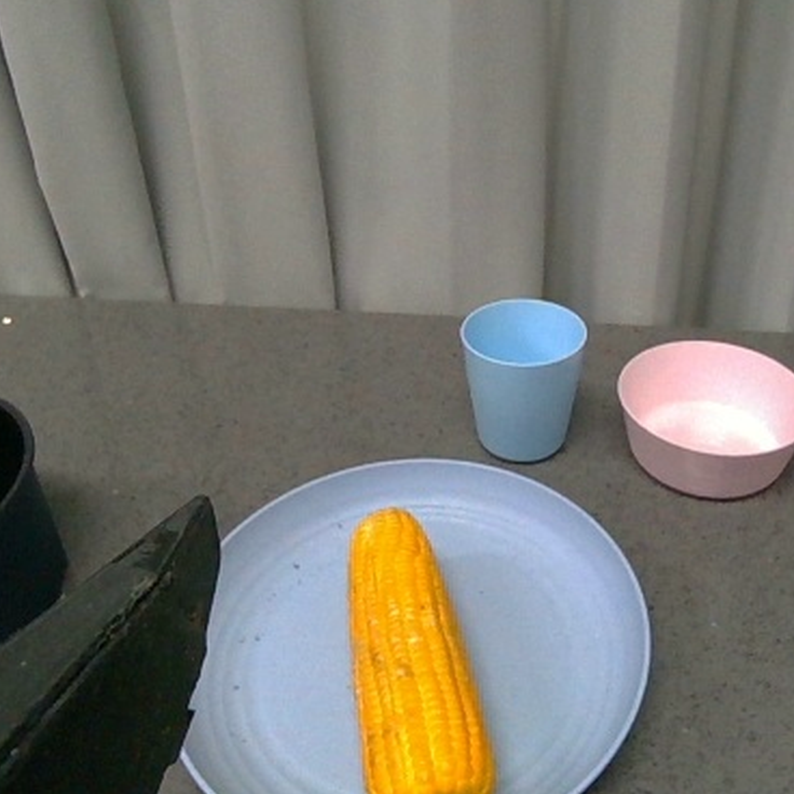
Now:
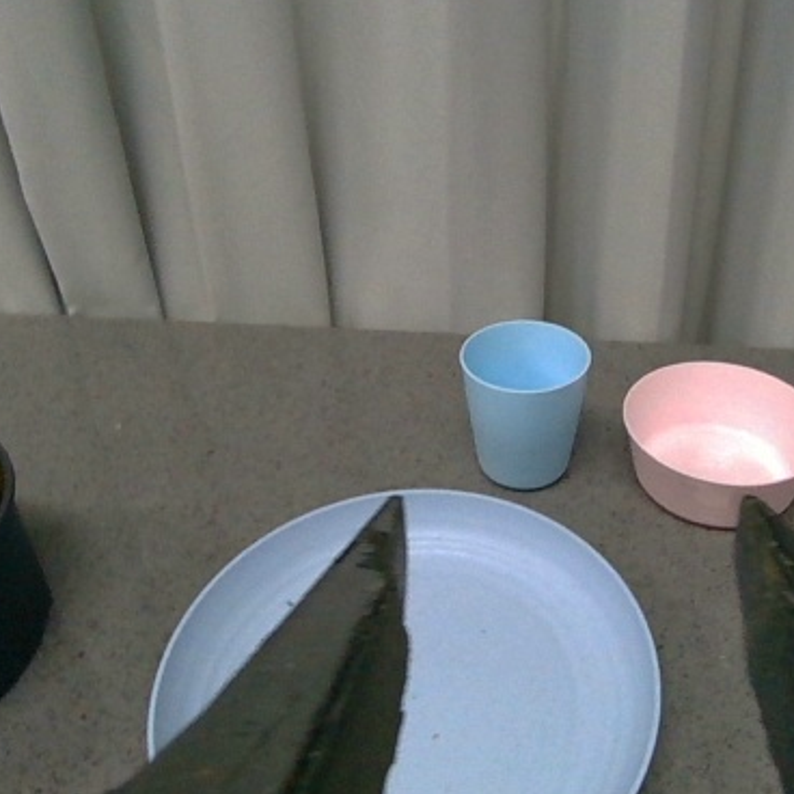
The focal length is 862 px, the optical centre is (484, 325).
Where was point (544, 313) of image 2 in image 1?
[543, 294]
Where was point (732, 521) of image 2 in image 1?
[726, 492]
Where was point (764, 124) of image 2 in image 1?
[757, 112]
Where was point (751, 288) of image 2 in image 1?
[745, 273]
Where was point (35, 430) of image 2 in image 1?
[49, 405]
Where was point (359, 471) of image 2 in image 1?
[362, 444]
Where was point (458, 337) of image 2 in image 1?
[459, 318]
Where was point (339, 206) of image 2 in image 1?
[344, 191]
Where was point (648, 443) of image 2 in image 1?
[643, 418]
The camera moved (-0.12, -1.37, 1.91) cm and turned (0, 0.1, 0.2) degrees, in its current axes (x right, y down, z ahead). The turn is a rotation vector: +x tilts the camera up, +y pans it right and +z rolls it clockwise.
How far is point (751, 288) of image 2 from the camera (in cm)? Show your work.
In image 1: (745, 273)
Lens distortion: small
Corrected for the turn = (745, 273) rotated by (0, -0.1, -0.2) degrees = (743, 272)
Disparity in y = 272 - 288 = -16 px
Pixels from centre = 272 - 325 = -53 px
Depth = (focal length * move down - pixels from centre * move ahead) / disparity = (862 * (-1.37) - (-53) * 1.91) / (-16) = (-1180.94 - (-101.23)) / (-16) = -1079.71 / (-16) = 67.5 cm
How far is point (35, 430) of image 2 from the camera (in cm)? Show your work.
In image 1: (49, 405)
Lens distortion: small
Corrected for the turn = (49, 405) rotated by (0, -0.1, -0.2) degrees = (47, 407)
Disparity in y = 407 - 430 = -23 px
Pixels from centre = 407 - 325 = 82 px
Depth = (focal length * move down - pixels from centre * move ahead) / disparity = (862 * (-1.37) - 82 * 1.91) / (-23) = (-1180.94 - 156.62) / (-23) = -1337.56 / (-23) = 58.2 cm
